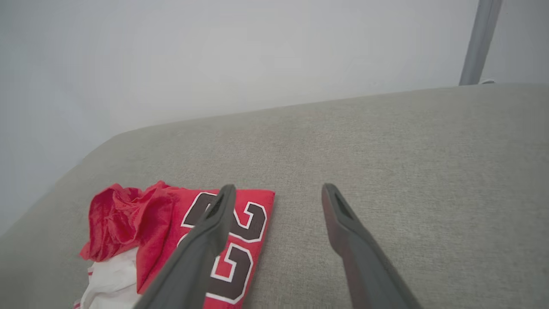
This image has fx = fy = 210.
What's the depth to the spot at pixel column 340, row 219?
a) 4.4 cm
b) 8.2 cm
b
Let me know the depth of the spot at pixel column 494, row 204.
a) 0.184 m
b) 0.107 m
a
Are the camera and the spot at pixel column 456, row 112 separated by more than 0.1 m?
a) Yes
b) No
a
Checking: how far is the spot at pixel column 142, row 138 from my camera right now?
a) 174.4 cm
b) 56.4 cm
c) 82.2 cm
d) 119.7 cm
b
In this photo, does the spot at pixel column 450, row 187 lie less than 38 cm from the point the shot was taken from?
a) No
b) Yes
b
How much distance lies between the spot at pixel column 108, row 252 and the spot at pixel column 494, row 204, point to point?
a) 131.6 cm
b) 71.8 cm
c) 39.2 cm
c
